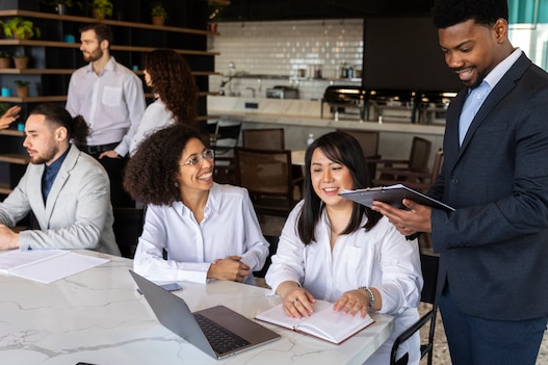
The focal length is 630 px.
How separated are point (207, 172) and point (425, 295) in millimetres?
981

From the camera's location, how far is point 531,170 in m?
1.74

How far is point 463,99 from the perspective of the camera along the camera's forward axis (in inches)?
83.3

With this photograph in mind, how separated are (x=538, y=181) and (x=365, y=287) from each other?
61 centimetres

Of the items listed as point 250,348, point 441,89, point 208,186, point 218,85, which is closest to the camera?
point 250,348

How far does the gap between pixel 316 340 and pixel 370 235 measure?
555 millimetres

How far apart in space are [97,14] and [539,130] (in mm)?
5006

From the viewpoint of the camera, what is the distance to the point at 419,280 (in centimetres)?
210

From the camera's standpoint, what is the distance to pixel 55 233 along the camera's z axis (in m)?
2.64

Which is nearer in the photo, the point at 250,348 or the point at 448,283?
the point at 250,348

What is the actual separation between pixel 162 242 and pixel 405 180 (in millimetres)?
4059

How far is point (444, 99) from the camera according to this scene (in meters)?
7.91

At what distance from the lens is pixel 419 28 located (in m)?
9.22

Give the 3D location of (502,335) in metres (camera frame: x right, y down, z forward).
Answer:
(0.71, 0.47, 1.96)

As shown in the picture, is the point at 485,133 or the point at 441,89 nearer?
the point at 485,133

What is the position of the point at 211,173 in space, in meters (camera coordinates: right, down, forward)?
(-0.25, -0.04, 2.57)

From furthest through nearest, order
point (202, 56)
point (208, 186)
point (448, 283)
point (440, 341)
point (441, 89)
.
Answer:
1. point (441, 89)
2. point (202, 56)
3. point (440, 341)
4. point (208, 186)
5. point (448, 283)

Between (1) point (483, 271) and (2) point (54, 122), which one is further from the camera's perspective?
(2) point (54, 122)

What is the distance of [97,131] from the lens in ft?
16.3

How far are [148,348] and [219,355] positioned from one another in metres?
0.20

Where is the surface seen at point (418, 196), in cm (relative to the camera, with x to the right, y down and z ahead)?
(42, 4, 183)

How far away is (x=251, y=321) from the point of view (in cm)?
183

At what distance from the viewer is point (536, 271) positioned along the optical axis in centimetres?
190
